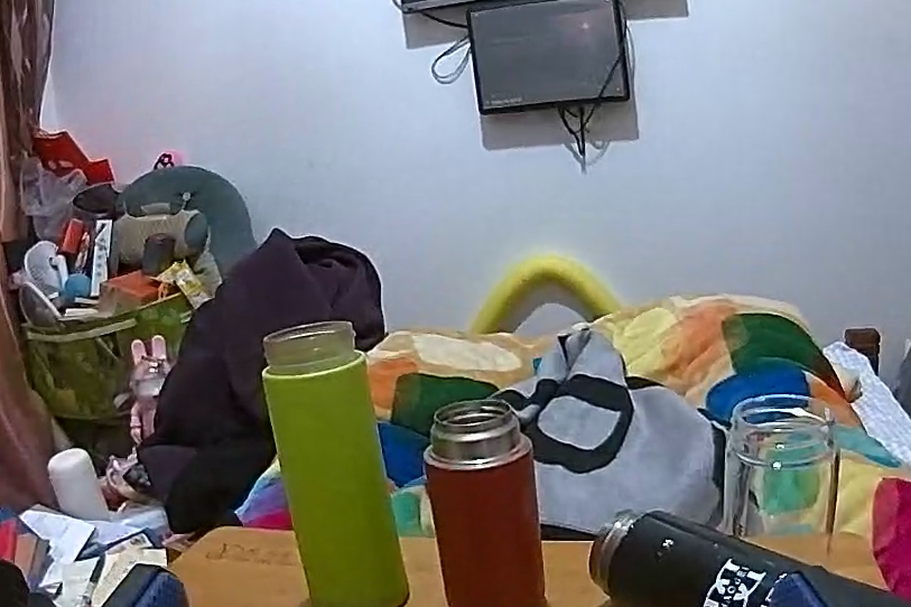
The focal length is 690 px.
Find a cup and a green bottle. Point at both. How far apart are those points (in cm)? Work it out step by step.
Cup: pixel (783, 438), depth ≈ 34.7 cm
Green bottle: pixel (317, 388), depth ≈ 37.5 cm
Offset across the image ≈ 25.4 cm
Depth offset = 37.5 - 34.7 = 2.8 cm
Straight-line distance = √(offset across the image² + depth offset²) = √(25.4² + 2.8²) = 25.6 cm
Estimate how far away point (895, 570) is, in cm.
50.6
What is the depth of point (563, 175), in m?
1.813
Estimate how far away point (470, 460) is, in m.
0.366
